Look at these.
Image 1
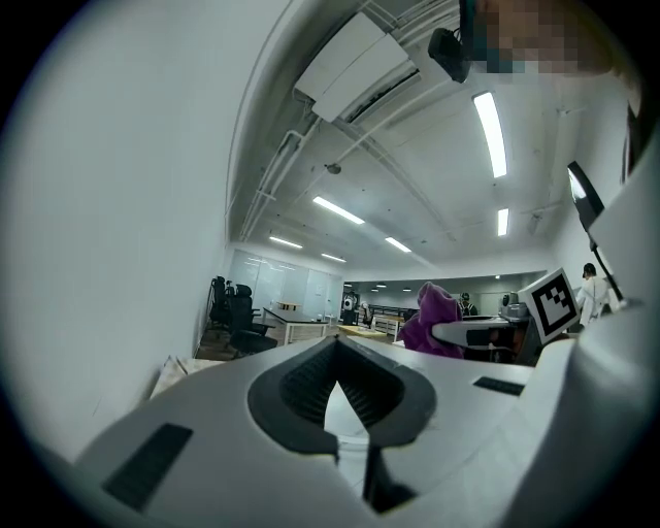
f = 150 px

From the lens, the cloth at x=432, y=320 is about 0.2 m away.
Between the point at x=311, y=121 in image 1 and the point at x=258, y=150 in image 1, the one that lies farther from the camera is the point at x=258, y=150 in image 1.
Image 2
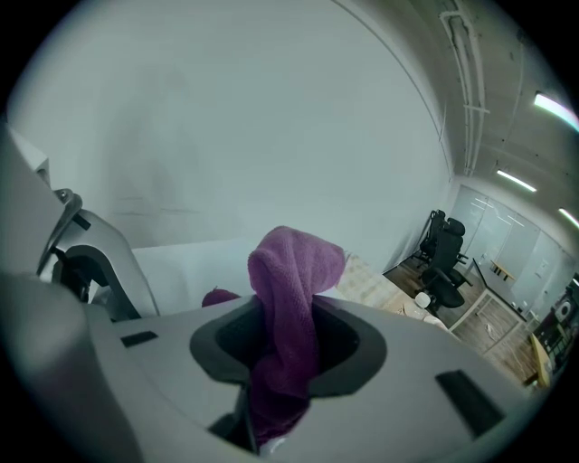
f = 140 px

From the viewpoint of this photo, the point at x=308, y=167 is 0.5 m away.
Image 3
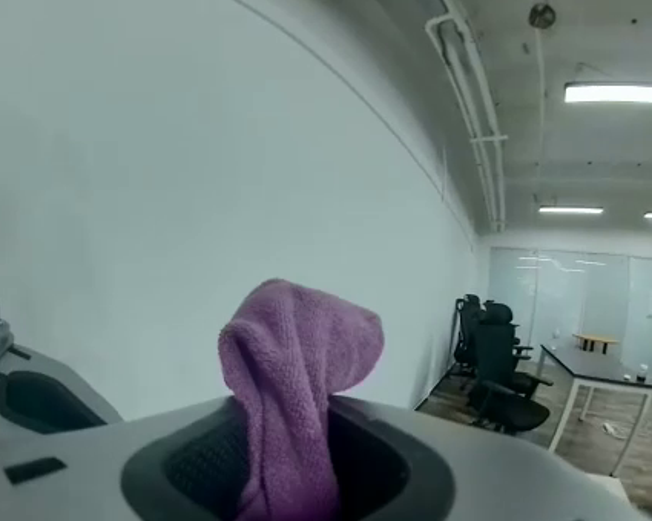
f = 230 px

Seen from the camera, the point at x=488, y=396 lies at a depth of 1.3 m.
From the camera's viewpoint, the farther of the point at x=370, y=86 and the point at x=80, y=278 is the point at x=370, y=86.
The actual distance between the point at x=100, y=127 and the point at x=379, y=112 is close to 1.3 m.
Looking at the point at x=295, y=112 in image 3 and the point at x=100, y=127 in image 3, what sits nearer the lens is the point at x=100, y=127 in image 3.
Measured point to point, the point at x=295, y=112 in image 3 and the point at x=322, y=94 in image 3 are 0.2 m apart.
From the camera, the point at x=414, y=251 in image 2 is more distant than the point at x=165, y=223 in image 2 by 2.1 m.
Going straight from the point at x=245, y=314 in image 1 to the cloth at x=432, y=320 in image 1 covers 2.3 m.
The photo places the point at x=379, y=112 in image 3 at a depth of 1.3 m.
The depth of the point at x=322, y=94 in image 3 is 0.9 m.
